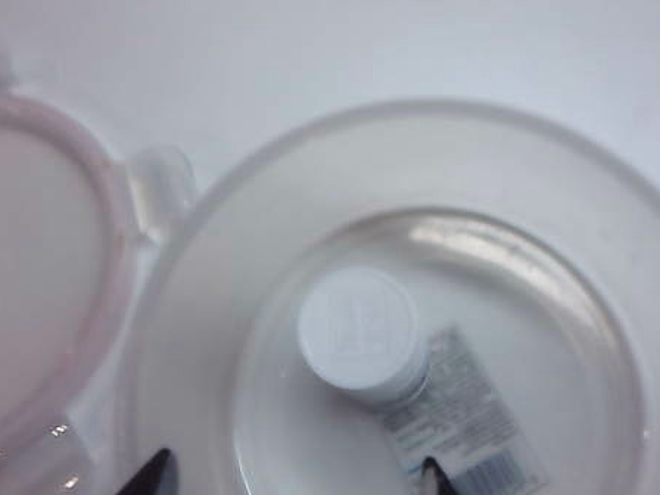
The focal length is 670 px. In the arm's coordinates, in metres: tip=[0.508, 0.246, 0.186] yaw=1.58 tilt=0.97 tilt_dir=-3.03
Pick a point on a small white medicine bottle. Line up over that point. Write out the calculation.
Small white medicine bottle: at (371, 341)
Where the gripper would land: (397, 480)
Offset right in the image: about 0.000 m
Offset up in the image: about 0.031 m
Image right, in the arm's axes = (cos(yaw), sin(yaw)) = (cos(1.58), sin(1.58)) = (-0.009, 1.000)
Image up, in the arm's axes = (-sin(yaw), cos(yaw)) = (-1.000, -0.009)
Move = offset right * image right + offset up * image up = 0.000 * (-0.009, 1.000) + 0.031 * (-1.000, -0.009) = (-0.031, 0.000) m
Goal = tip + move = (0.508, 0.246) + (-0.031, 0.000) = (0.477, 0.246) m
Distance to move = sqrt((-0.031)^2 + 0.000^2) = 0.031 m
Lined up before the move (within 0.02 m)? 0.031 >= 0.02, so no
